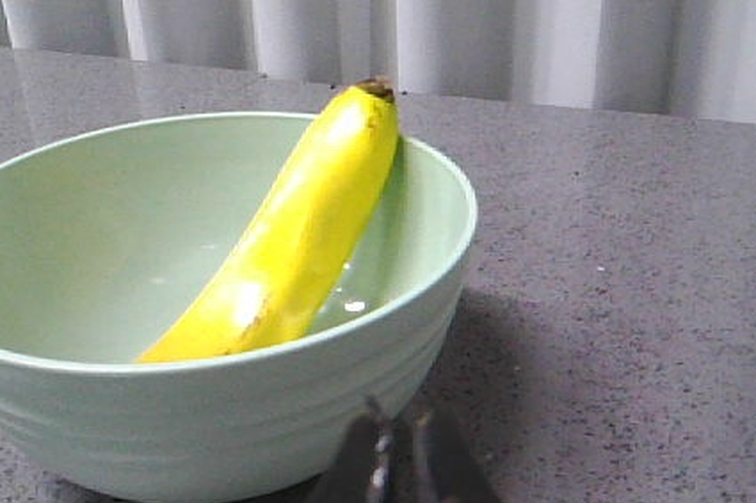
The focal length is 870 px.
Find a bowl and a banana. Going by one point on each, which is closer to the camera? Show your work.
Bowl: pixel (66, 256), depth ≈ 37.0 cm
Banana: pixel (260, 301), depth ≈ 33.2 cm
Compare the depths: 33.2 < 37.0
Closer to the camera: banana
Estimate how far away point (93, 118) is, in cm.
68.3
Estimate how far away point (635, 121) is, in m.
0.648
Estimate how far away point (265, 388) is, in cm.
23.9
